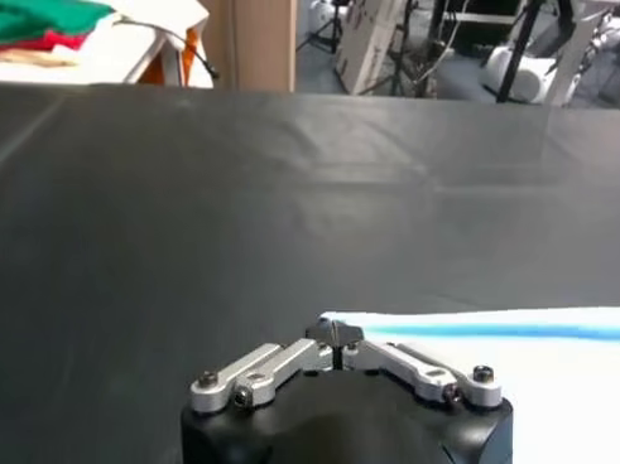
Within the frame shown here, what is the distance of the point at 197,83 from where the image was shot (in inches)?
40.24

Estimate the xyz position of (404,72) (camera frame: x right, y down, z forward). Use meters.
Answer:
(0.501, -0.843, 2.180)

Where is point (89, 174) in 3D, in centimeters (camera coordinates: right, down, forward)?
(-17.6, -4.6, 33.2)

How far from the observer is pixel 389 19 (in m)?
2.141

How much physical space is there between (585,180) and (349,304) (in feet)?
0.906

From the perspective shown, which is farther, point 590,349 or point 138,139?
point 138,139

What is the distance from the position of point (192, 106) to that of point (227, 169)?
0.426ft

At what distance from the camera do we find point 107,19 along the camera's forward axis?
627 millimetres

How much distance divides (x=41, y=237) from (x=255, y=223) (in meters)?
0.141

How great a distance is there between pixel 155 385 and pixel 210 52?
1719mm

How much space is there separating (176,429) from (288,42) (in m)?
1.285

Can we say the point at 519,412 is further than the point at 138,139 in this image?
No

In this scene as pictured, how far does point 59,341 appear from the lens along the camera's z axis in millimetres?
217

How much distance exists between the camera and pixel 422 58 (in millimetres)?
2111

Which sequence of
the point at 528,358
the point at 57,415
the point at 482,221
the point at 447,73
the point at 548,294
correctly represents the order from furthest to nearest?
1. the point at 447,73
2. the point at 482,221
3. the point at 548,294
4. the point at 528,358
5. the point at 57,415

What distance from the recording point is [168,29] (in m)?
0.694

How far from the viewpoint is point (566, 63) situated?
1.514 meters

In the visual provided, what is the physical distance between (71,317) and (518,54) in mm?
2407

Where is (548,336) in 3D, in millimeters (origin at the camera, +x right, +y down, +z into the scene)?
(138, 60, 235)

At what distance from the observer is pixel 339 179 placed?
348 millimetres

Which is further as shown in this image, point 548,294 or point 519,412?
point 548,294

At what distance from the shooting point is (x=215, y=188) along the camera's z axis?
12.90 inches

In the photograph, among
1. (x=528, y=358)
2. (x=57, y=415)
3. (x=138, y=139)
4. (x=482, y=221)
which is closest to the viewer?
(x=57, y=415)
